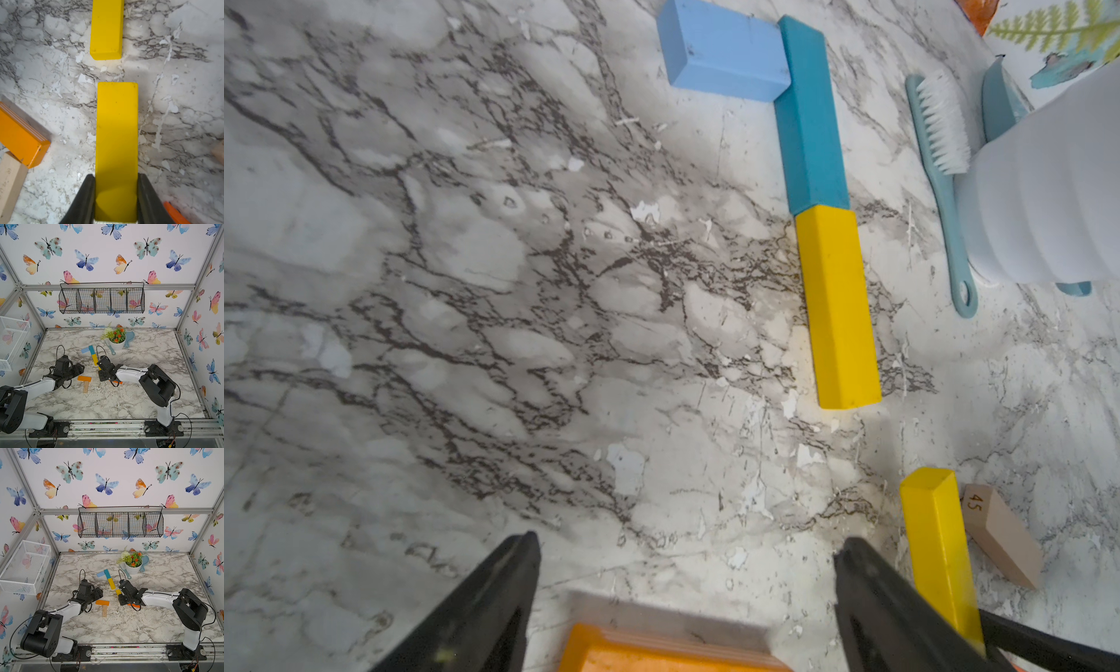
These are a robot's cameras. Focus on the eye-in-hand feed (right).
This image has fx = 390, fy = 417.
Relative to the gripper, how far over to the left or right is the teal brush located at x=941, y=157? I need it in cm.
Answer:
right: 17.6 centimetres
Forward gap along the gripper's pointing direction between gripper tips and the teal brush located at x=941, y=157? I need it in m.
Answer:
approximately 0.224 metres
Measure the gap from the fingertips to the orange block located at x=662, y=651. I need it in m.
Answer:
approximately 0.051 metres
